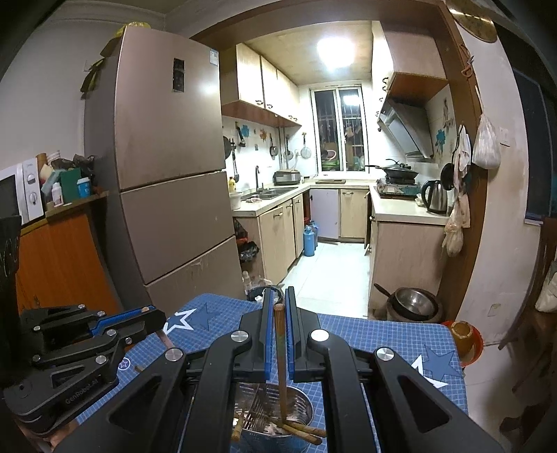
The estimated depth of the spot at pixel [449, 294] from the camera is 979 millimetres.
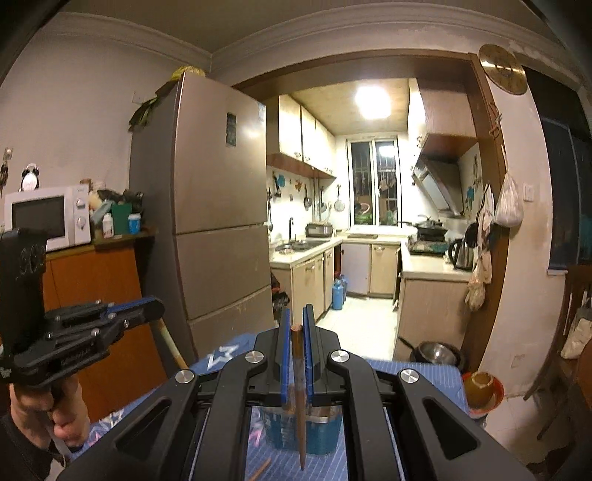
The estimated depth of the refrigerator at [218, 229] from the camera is 933 millimetres.
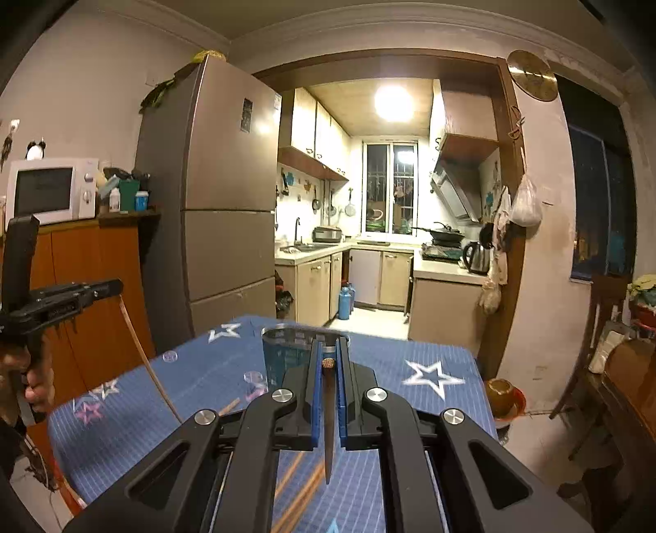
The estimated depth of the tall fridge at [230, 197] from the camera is 976 millimetres.
